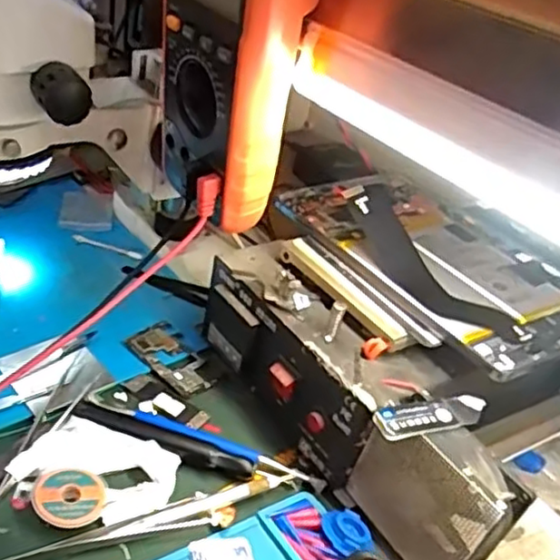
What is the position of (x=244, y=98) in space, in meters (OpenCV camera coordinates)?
(-0.021, -0.094, 0.355)

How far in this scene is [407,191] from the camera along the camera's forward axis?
54.9cm

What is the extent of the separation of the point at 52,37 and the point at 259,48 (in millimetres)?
142

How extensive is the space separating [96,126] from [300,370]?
9.25 inches

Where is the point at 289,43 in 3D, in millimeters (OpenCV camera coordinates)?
(1, -119, 351)

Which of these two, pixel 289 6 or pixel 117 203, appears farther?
pixel 117 203

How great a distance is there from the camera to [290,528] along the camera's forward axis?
15.57 inches

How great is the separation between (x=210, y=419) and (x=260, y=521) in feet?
0.289

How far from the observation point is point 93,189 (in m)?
0.685

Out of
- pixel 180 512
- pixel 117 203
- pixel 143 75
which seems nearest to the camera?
pixel 180 512

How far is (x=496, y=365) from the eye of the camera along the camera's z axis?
38.2cm

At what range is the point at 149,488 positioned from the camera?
382 mm

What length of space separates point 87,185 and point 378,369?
42.0 cm

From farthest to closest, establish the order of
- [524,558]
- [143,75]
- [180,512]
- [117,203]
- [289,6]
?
[117,203]
[143,75]
[524,558]
[180,512]
[289,6]

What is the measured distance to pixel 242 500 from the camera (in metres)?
0.399

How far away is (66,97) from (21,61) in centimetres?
3.5

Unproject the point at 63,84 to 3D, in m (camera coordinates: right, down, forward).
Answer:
(-0.136, -0.122, 0.402)

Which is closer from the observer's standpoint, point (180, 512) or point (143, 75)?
point (180, 512)

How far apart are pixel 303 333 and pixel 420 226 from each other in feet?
0.461

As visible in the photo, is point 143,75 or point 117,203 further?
point 117,203

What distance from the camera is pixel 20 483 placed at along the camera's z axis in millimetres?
374

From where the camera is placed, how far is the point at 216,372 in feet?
1.647

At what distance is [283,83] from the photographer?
36.3cm
